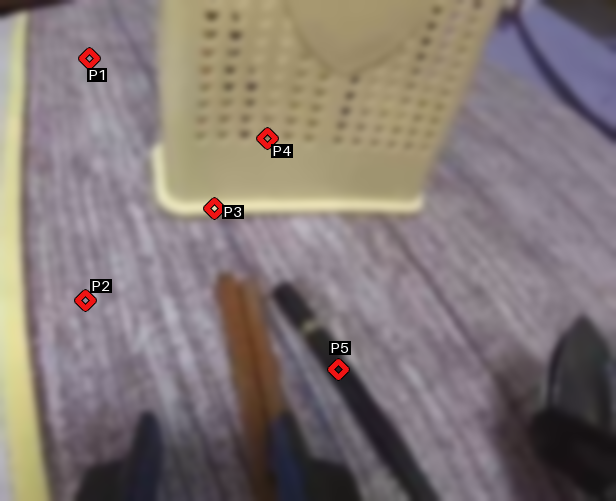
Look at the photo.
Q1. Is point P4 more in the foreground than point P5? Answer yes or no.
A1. No.

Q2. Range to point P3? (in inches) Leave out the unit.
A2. 7.9

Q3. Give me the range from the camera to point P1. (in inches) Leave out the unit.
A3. 12.0

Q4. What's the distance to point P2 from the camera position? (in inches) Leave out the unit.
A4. 6.1

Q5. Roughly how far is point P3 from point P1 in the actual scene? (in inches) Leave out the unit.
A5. 8.0

